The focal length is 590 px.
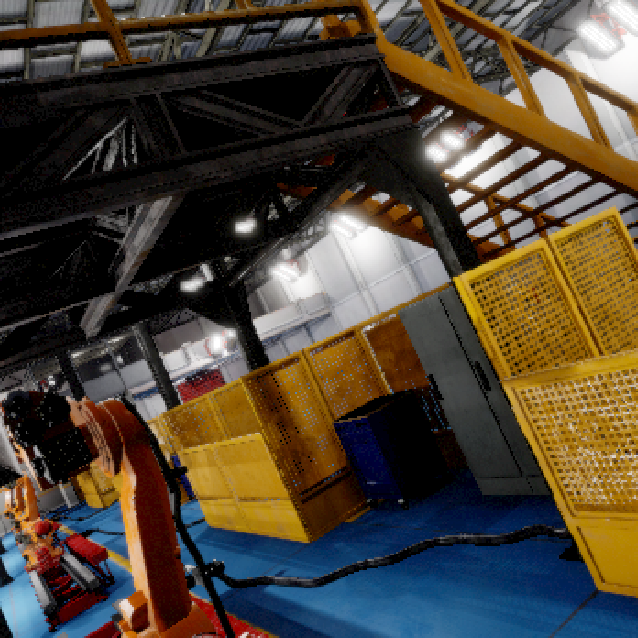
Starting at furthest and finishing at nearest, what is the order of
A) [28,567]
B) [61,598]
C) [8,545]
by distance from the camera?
[8,545], [28,567], [61,598]

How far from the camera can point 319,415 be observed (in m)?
7.80

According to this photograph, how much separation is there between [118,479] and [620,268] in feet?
49.6

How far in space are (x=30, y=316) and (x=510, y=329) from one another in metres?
3.74

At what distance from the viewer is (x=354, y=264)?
33.9m

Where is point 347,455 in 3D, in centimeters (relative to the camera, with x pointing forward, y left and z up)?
(761, -34, -178)

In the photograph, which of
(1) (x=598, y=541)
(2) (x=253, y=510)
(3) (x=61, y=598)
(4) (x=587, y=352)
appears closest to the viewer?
(1) (x=598, y=541)

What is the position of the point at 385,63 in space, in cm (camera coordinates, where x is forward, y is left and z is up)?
(487, -52, 206)

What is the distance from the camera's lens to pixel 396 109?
14.7 ft

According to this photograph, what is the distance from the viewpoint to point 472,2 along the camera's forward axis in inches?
672

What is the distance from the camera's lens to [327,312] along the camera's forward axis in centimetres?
3743

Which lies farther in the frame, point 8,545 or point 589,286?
point 8,545

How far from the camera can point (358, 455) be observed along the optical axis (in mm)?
7435

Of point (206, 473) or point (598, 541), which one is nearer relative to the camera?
point (598, 541)

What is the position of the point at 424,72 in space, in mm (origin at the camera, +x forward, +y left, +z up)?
(5067, -862, 2062)

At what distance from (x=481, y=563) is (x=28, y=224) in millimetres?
4284

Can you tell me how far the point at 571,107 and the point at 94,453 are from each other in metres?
23.0

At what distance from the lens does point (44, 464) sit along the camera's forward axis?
263 cm

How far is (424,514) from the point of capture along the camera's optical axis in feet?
21.7

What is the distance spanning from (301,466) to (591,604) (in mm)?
4290

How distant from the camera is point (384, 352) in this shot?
26.8 feet

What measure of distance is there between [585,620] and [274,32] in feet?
43.4

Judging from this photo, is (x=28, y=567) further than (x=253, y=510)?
Yes
